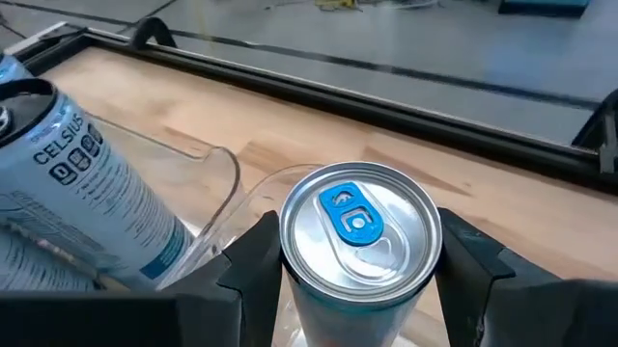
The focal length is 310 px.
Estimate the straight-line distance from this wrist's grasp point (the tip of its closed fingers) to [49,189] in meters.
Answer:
0.13

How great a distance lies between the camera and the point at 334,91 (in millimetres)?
349

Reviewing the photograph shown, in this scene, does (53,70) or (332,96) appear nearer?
(332,96)

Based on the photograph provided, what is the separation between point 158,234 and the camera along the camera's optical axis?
7.86 inches

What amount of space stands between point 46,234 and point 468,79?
1930mm

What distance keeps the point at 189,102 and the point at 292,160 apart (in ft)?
0.59

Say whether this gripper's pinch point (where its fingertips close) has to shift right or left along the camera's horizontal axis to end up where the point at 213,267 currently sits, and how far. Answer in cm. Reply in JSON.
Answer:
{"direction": "left", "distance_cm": 3.2}

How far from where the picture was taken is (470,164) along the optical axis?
0.28m

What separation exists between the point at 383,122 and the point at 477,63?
181.6 centimetres

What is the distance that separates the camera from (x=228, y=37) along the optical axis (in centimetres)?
248.6

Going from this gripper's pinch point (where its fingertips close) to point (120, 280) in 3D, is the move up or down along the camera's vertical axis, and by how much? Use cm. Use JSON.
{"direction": "down", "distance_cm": 4.9}

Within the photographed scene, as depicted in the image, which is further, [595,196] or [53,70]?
[53,70]

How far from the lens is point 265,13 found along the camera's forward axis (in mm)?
2658

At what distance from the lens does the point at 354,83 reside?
1855 mm

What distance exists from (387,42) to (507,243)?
83.11 inches

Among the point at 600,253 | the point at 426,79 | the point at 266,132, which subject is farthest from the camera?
the point at 426,79

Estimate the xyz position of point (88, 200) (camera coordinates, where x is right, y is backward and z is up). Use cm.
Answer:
(-11.0, -15.3, -1.2)

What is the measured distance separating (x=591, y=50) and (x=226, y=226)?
7.471ft

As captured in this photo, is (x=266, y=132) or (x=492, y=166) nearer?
(x=492, y=166)

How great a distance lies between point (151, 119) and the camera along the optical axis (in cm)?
38.9

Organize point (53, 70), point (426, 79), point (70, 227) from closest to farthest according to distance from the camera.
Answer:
point (70, 227) < point (53, 70) < point (426, 79)

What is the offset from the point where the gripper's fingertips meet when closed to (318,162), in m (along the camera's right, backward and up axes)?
(-0.006, -0.197, 0.032)

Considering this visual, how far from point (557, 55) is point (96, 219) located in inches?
89.06

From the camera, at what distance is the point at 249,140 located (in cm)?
34.0

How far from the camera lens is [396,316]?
0.09 meters

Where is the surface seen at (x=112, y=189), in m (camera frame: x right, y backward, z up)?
(-0.105, -0.163, -0.007)

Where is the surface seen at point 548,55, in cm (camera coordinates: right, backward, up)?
(132.0, -174.3, 67.9)
